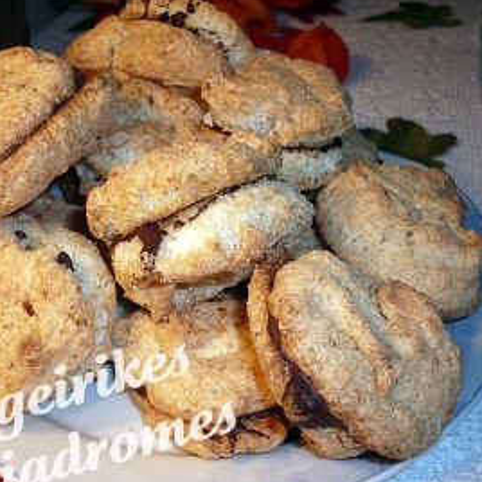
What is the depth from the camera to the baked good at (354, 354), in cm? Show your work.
Opposite edges: (255, 354), (460, 354)
Actual size parallel to the image plane ≈ 6.1 cm
Size in the image = 460 - 255 = 205 px
Focal length ≈ 730 px
Distance = focal length × actual size / size in the image = 730 × 6.1 / 205 = 21.7 cm
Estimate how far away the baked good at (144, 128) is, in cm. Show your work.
Opposite edges: (85, 161), (198, 102)
Actual size parallel to the image plane ≈ 5.2 cm
Size in the image = √((198 - 85)² + (161 - 102)²) = 127 px
Distance = focal length × actual size / size in the image = 730 × 5.2 / 127 = 29.9 cm
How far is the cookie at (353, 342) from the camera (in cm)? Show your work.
Opposite edges: (255, 353), (460, 353)
Actual size parallel to the image plane ≈ 6.1 cm
Size in the image = 460 - 255 = 205 px
Distance = focal length × actual size / size in the image = 730 × 6.1 / 205 = 21.7 cm
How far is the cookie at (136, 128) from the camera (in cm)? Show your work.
Opposite edges: (84, 160), (196, 101)
Actual size parallel to the image plane ≈ 5.1 cm
Size in the image = √((196 - 84)² + (160 - 101)²) = 127 px
Distance = focal length × actual size / size in the image = 730 × 5.1 / 127 = 29.3 cm
